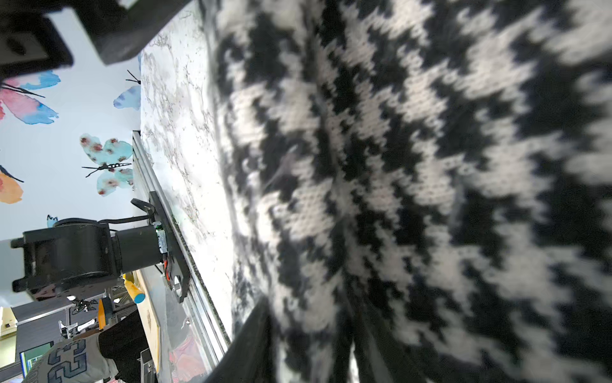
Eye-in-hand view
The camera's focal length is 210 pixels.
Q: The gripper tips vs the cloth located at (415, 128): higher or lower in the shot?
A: In the shot, the gripper tips appear lower than the cloth located at (415, 128).
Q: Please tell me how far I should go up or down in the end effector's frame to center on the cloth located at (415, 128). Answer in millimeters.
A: Move the gripper 73 mm up.
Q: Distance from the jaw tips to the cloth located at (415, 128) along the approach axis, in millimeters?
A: Approximately 13 mm.
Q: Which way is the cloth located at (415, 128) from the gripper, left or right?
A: I'd say right.
